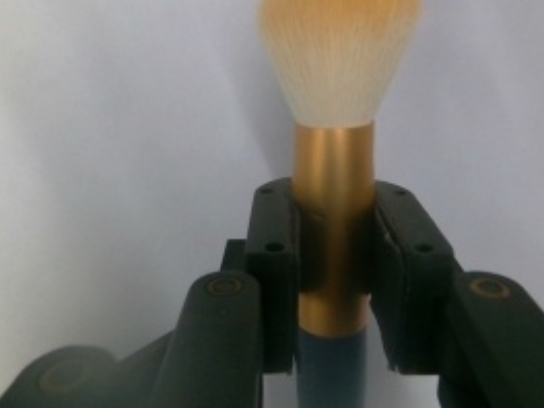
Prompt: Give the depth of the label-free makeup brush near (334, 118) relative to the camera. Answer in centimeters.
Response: 8.1 cm

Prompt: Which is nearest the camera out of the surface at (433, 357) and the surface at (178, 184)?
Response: The surface at (433, 357)

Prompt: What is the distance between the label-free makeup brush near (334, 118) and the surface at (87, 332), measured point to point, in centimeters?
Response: 10.4 cm

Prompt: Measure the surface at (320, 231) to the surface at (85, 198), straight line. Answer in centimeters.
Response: 7.8 cm

